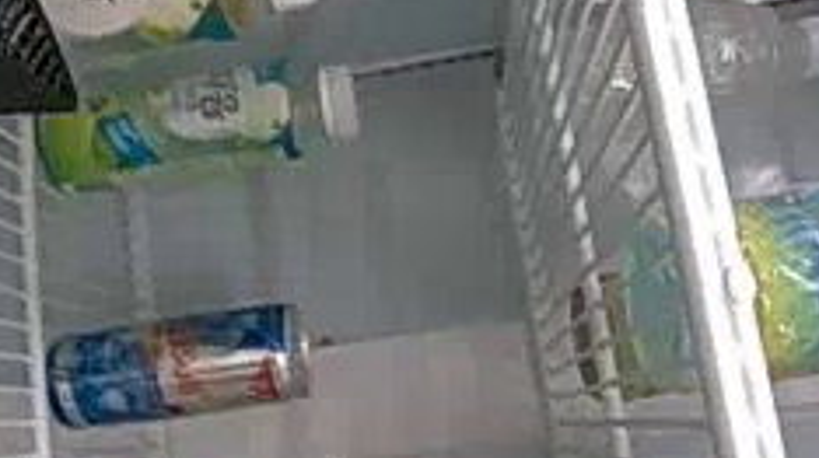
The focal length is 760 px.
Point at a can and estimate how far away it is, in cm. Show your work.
Location: (208, 361)
Edges: (170, 318), (185, 415)
Apparent size = sqrt((185 - 170)**2 + (415 - 318)**2) = 98 px
True size ~ 5.1 cm
Depth = focal length * true size / apparent size = 760 * 5.1 / 98 = 39.6 cm
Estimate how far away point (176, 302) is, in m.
0.57
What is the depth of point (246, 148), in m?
0.42
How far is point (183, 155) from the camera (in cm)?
42.3
